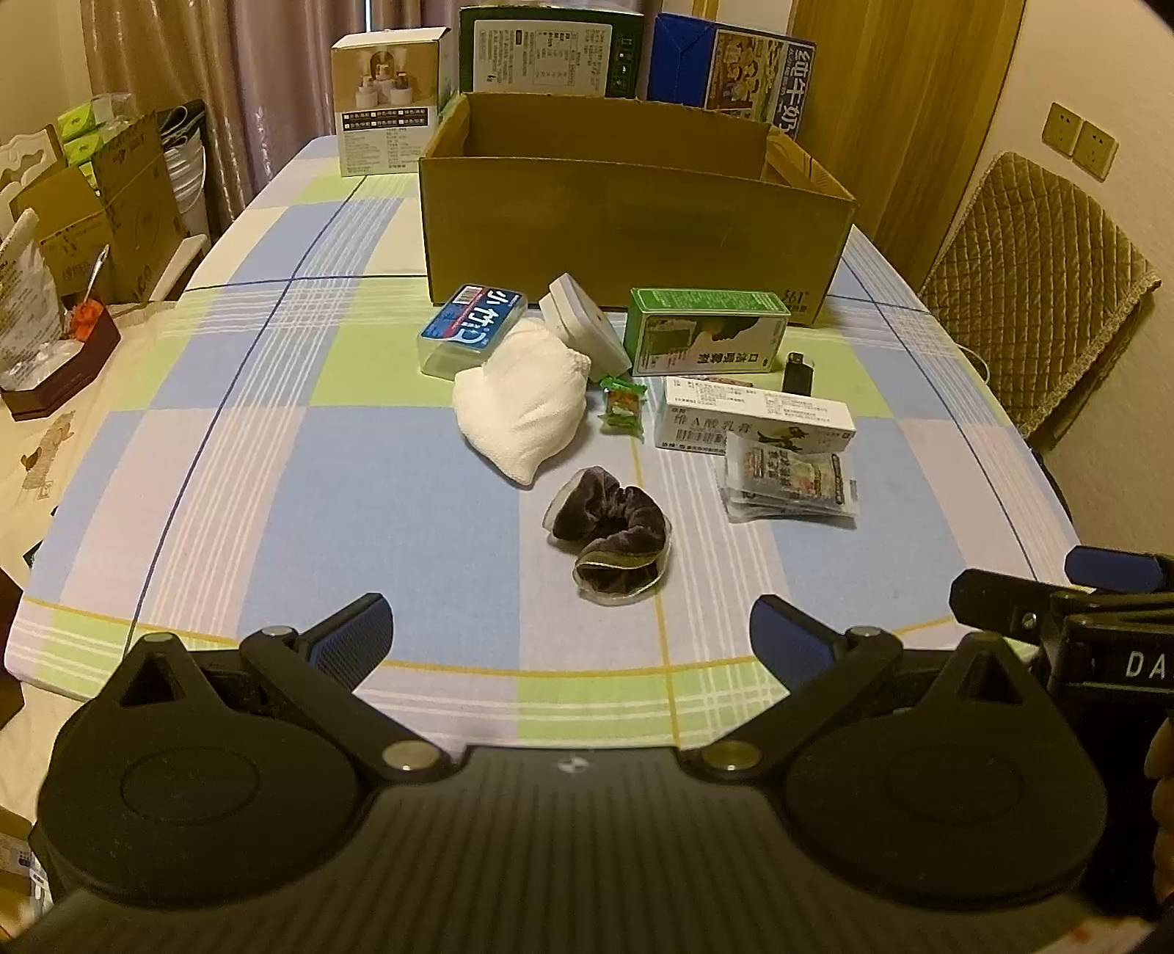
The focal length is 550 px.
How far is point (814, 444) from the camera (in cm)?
32.7
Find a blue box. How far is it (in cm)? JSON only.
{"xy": [706, 64], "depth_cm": 50.8}
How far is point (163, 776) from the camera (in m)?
0.04
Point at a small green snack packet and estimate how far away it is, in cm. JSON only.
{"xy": [621, 415], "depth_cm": 34.3}
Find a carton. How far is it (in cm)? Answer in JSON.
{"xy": [617, 194], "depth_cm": 35.5}
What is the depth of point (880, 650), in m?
0.08
